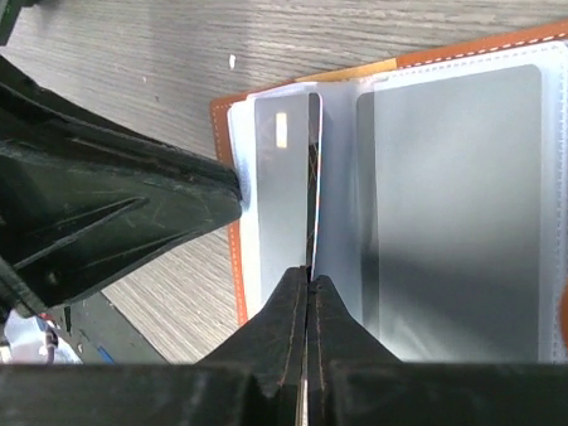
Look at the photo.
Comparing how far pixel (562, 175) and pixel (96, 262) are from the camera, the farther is pixel (96, 262).
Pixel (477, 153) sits 0.117 metres from the camera.
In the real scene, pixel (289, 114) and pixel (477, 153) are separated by 0.061 metres, point to point.
